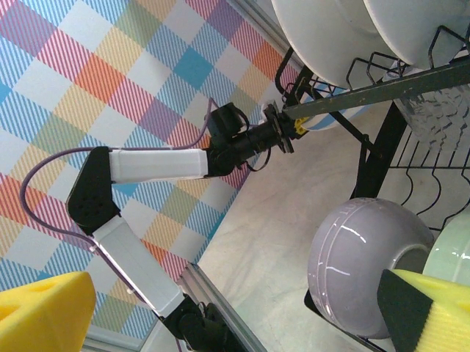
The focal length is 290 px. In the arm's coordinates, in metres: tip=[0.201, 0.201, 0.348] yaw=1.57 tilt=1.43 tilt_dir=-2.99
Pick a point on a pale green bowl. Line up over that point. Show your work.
Pale green bowl: at (448, 263)
Where the gripper would land: below the image
Gap right in the image: about 0.038 m
Gap up in the image: about 0.070 m
Image right, in the arm's axes = (cos(yaw), sin(yaw)) = (cos(1.57), sin(1.57)) = (0.001, 1.000)
Image up, in the arm's axes = (-sin(yaw), cos(yaw)) = (-1.000, 0.001)
Move = gap right * image right + gap up * image up = 0.038 * (0.001, 1.000) + 0.070 * (-1.000, 0.001) = (-0.070, 0.038) m
Goal = tip + move = (0.201, 0.201) + (-0.070, 0.038) = (0.131, 0.239) m
Length of the move = sqrt((-0.070)^2 + 0.038^2) = 0.080 m
Already lined up (within 0.02 m)? 0.080 >= 0.02, so no
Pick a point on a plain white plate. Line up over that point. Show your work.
Plain white plate: at (407, 23)
Where the gripper would land: below the image
Gap right in the image: about 0.113 m
Gap up in the image: about 0.161 m
Image right, in the arm's axes = (cos(yaw), sin(yaw)) = (cos(1.57), sin(1.57)) = (0.001, 1.000)
Image up, in the arm's axes = (-sin(yaw), cos(yaw)) = (-1.000, 0.001)
Move = gap right * image right + gap up * image up = 0.113 * (0.001, 1.000) + 0.161 * (-1.000, 0.001) = (-0.161, 0.113) m
Goal = tip + move = (0.201, 0.201) + (-0.161, 0.113) = (0.040, 0.314) m
Length of the move = sqrt((-0.161)^2 + 0.113^2) = 0.197 m
Already lined up (within 0.02 m)? 0.197 >= 0.02, so no
